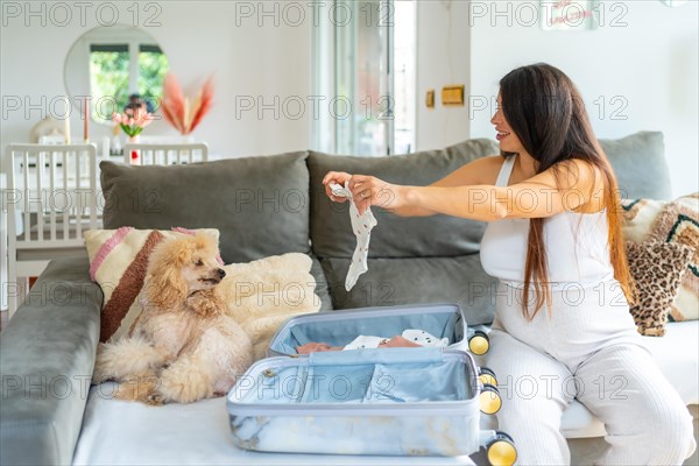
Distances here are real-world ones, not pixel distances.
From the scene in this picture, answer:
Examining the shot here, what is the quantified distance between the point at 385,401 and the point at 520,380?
0.36m

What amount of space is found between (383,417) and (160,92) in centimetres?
513

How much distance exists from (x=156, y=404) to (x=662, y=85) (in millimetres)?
2453

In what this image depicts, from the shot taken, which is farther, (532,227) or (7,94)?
(7,94)

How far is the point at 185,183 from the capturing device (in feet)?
7.74

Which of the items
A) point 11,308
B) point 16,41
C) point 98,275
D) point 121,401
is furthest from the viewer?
point 16,41

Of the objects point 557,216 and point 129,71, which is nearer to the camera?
point 557,216

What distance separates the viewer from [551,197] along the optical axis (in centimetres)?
182

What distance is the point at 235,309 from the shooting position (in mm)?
2137

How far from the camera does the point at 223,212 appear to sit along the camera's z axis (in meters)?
2.35

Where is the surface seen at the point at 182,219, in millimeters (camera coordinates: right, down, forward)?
(-479, -38, 2314)

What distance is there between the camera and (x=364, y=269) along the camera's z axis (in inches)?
72.7

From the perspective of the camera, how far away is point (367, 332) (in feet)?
6.88

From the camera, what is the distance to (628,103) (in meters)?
3.24

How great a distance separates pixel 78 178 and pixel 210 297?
2.10 meters

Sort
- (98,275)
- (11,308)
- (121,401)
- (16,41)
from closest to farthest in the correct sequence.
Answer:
(121,401)
(98,275)
(11,308)
(16,41)

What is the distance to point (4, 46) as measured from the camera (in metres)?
6.02

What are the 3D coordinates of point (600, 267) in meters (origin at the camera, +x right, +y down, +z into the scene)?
(0.60, 0.08, 1.94)

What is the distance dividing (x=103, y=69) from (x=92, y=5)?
1.55ft

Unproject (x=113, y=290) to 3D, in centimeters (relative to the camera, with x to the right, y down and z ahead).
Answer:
(-61, 15, 208)

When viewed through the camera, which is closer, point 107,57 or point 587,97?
point 587,97

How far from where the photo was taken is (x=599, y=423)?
1.90m

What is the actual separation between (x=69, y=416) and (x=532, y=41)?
234 cm
